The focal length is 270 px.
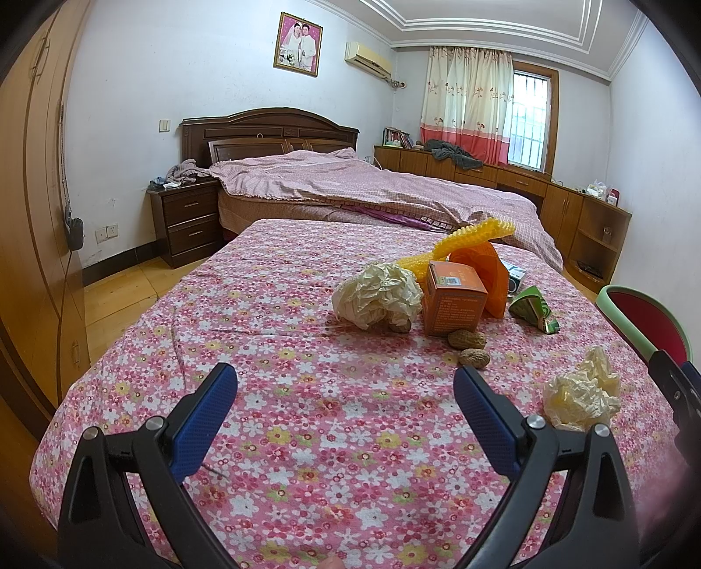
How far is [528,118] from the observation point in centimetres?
233.4

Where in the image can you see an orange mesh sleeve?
(491, 280)

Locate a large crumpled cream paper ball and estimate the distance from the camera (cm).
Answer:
[377,293], 19.7 cm

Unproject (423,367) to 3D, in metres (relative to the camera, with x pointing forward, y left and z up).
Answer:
(0.180, -0.054, -0.055)

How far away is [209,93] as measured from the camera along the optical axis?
4.649 ft

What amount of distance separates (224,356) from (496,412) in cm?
17.6

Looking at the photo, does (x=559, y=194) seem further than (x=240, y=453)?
Yes

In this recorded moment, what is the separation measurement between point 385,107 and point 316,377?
157.92 inches

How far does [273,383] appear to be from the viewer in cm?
16.2

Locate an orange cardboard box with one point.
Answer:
[456,302]

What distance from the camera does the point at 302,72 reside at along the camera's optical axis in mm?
1942

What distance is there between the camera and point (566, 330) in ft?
0.74

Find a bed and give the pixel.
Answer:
(394, 188)

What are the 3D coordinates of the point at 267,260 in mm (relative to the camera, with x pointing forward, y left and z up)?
(328, 100, 37)

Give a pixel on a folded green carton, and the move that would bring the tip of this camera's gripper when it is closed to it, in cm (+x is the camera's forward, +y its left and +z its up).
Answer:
(532, 309), offset (9.7, -18.9, 1.5)

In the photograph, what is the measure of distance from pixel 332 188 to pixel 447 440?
1.19 metres

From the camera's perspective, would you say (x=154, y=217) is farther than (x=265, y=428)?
Yes

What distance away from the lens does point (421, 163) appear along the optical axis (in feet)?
9.90

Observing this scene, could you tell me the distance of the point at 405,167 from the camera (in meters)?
3.17

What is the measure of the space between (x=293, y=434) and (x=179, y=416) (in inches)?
3.13

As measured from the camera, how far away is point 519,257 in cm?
42.0

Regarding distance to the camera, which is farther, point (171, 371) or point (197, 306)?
point (197, 306)
